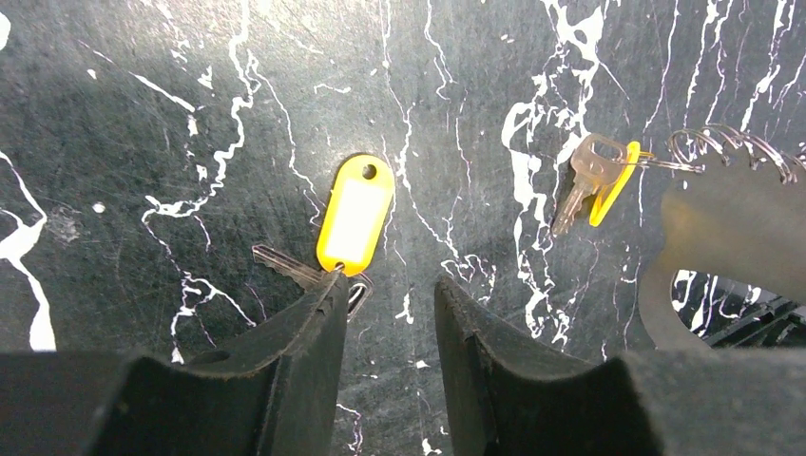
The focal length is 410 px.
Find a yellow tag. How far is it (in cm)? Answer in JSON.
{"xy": [362, 194], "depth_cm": 15.3}
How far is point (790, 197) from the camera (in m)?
0.13
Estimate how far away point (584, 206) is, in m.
0.22
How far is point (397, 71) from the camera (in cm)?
15.3
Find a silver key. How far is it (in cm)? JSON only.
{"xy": [597, 170], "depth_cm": 19.8}
